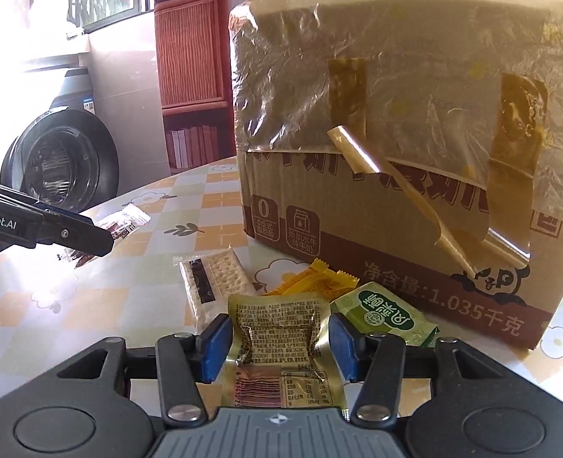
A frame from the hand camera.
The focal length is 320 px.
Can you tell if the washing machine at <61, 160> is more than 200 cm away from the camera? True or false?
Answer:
false
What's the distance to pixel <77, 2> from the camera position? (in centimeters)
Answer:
roughly 112.9 cm
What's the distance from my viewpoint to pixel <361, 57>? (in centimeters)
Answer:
roughly 18.5 cm
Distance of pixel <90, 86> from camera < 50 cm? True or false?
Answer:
false
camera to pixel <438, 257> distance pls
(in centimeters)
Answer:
roughly 20.2 cm
